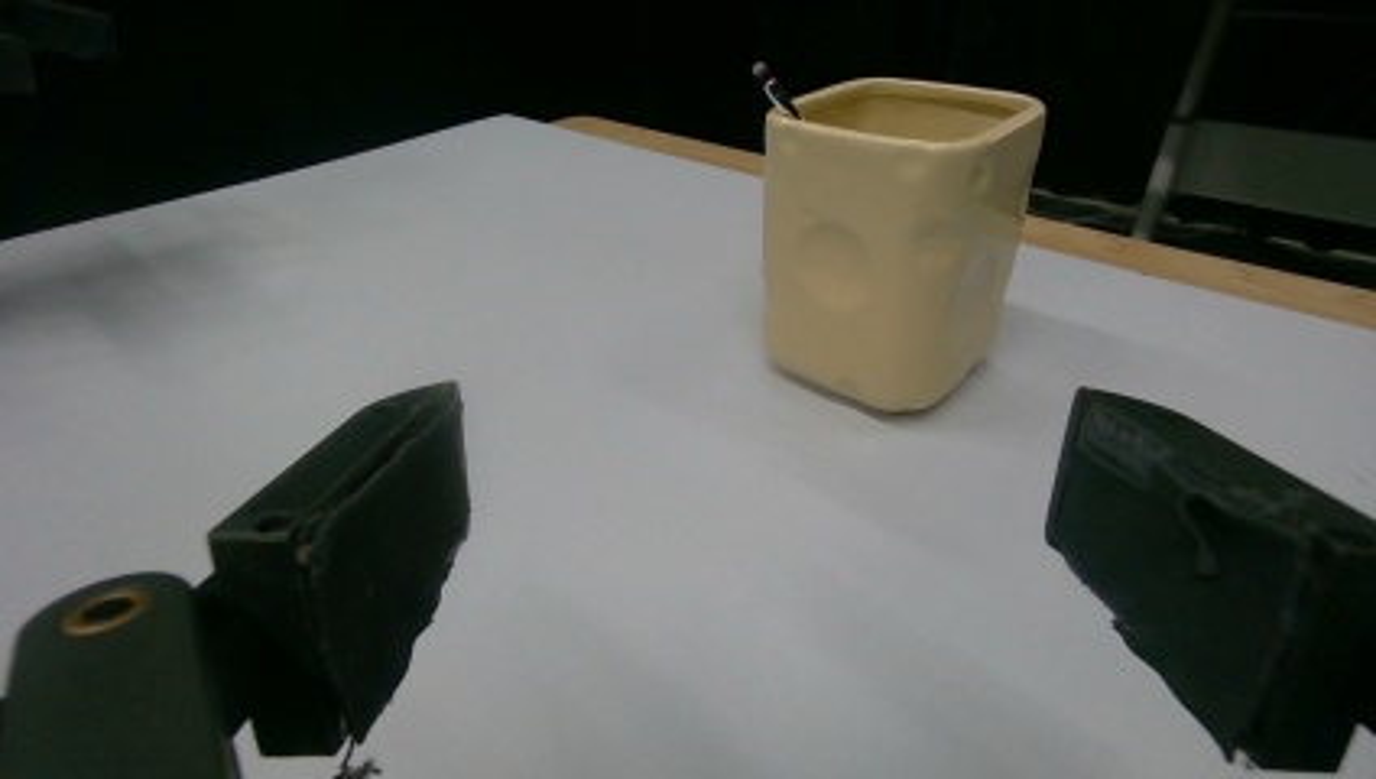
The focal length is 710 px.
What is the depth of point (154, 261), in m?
0.45
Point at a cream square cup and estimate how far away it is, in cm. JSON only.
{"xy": [900, 167], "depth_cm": 22.5}
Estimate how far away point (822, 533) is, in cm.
23.7
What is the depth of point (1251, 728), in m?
0.07
